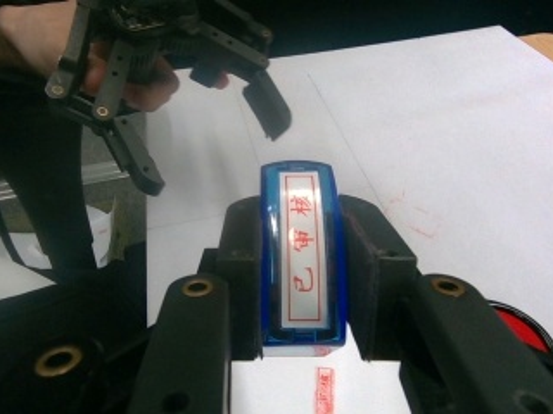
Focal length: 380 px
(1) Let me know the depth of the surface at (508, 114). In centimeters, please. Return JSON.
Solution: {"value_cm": 40.2}
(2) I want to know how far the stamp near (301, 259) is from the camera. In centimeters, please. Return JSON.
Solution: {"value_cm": 8.6}
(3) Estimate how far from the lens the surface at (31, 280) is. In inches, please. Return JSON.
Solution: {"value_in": 11.6}
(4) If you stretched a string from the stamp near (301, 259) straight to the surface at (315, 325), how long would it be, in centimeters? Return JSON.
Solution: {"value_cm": 1.5}
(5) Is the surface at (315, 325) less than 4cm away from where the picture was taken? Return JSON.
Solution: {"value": false}
